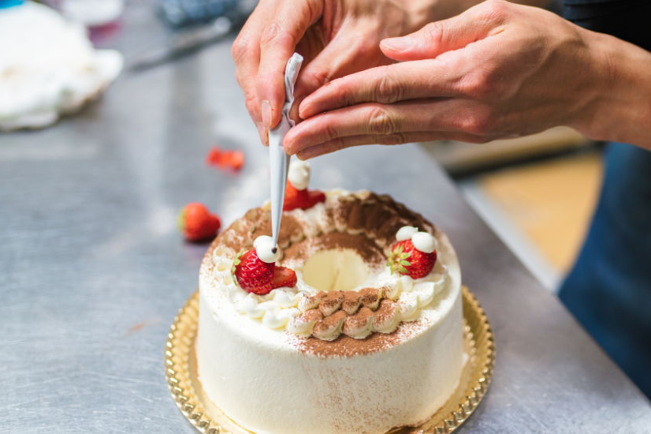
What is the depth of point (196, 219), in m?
0.762
